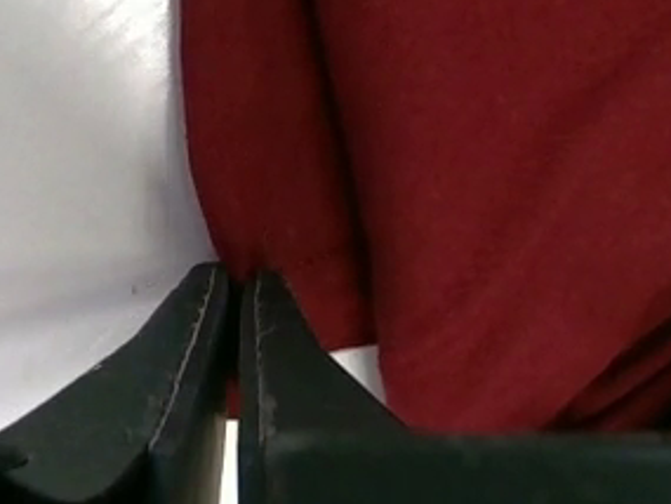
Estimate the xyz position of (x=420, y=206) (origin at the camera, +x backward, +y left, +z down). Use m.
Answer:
(-0.150, -0.013, -0.008)

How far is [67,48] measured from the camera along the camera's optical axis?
11.7 centimetres

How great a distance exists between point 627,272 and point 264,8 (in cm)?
9.9

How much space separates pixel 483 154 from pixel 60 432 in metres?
0.091

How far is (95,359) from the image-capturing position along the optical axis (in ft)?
0.486

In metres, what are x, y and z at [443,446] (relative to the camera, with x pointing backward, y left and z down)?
(-0.035, -0.004, 0.007)

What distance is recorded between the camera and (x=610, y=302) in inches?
7.47

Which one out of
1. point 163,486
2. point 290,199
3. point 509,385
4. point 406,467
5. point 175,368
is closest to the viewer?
point 406,467

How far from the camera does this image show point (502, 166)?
0.510 feet

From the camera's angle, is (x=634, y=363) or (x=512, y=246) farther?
(x=634, y=363)

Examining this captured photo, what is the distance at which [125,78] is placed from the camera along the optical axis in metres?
0.123

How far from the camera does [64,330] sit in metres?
0.142

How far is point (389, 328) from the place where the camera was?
164 millimetres

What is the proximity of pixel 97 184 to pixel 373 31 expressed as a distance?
4.5 cm

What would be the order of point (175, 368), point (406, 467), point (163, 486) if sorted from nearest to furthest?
point (406, 467) → point (163, 486) → point (175, 368)

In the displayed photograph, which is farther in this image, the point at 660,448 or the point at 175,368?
the point at 175,368

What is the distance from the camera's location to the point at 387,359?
169 mm

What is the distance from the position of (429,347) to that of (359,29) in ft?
0.213

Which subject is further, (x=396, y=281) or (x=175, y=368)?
(x=396, y=281)

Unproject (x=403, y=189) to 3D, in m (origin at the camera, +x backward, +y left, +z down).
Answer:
(-0.146, -0.011, -0.010)

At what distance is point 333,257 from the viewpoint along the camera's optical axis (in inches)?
6.19

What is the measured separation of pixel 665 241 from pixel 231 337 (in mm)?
104

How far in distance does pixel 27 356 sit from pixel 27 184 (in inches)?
1.21
